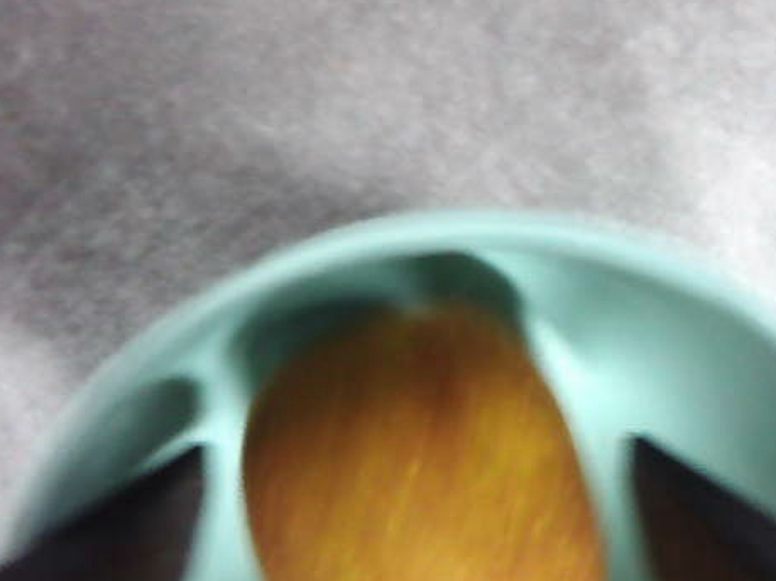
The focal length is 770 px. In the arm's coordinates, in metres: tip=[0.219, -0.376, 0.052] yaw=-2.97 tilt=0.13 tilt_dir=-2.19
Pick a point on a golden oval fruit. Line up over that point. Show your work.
Golden oval fruit: pixel (425, 495)
Going straight down, the gripper lands at: (428, 458)
Offset right in the image ~ -0.002 m
Offset up in the image ~ 0.006 m (measured parallel to the ground, though from here the point appears below the landing spot)
Image right, in the arm's axes = (cos(yaw), sin(yaw)) = (cos(-2.97), sin(-2.97)) = (-0.985, -0.171)
Image up, in the arm's axes = (-sin(yaw), cos(yaw)) = (0.171, -0.985)
Move = offset right * image right + offset up * image up = -0.002 * (-0.985, -0.171) + 0.006 * (0.171, -0.985) = (0.003, -0.006) m
Goal = tip + move = (0.219, -0.376) + (0.003, -0.006) = (0.222, -0.382) m
Length of the move = sqrt(0.003**2 + (-0.006)**2) = 0.007 m
Lined up to begin with (within 0.02 m)? 0.007 < 0.02, so yes
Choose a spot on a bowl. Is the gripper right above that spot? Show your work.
Bowl: pixel (545, 230)
Going straight down, the gripper lands at: (428, 458)
Offset right in the image ~ 0.025 m
Offset up in the image ~ 0.031 m
Image right, in the arm's axes = (cos(yaw), sin(yaw)) = (cos(-2.97), sin(-2.97)) = (-0.985, -0.171)
Image up, in the arm's axes = (-sin(yaw), cos(yaw)) = (0.171, -0.985)
Move = offset right * image right + offset up * image up = 0.025 * (-0.985, -0.171) + 0.031 * (0.171, -0.985) = (-0.019, -0.035) m
Goal = tip + move = (0.219, -0.376) + (-0.019, -0.035) = (0.200, -0.411) m
Length of the move = sqrt((-0.019)**2 + (-0.035)**2) = 0.040 m
Lined up (within 0.02 m)? 0.040 >= 0.02, so no
